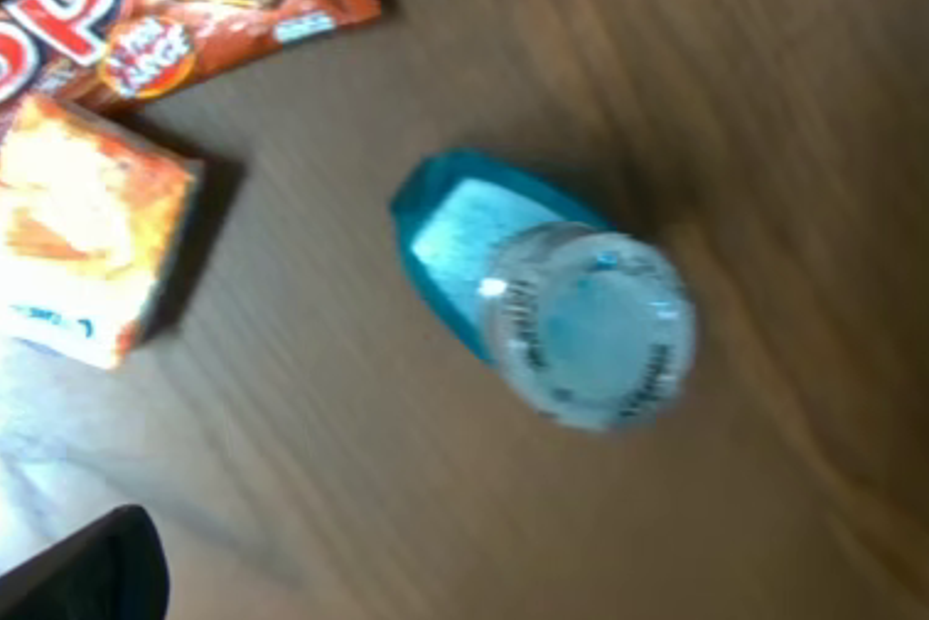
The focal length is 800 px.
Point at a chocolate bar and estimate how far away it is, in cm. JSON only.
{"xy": [74, 35], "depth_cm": 24.5}
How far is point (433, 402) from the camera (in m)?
0.301
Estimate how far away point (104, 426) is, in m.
0.281
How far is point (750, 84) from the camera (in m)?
0.310
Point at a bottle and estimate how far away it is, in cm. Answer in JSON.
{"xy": [551, 296], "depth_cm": 12.4}
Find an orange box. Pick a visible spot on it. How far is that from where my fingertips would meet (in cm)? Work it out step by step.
Where the fingertips would meet: at (529, 559), depth ≈ 9.5 cm
Orange box: at (74, 225), depth ≈ 24.7 cm
Ahead = object depth − fingertip depth = 24.7 − 9.5 = 15.2 cm
Right of the fingertips ≈ -14.2 cm
Down from the fingertips ≈ -4.8 cm
Total distance = √(ahead² + right² + down²) = √(15.2² + (-14.2)² + (-4.8)²) = 21.3 cm
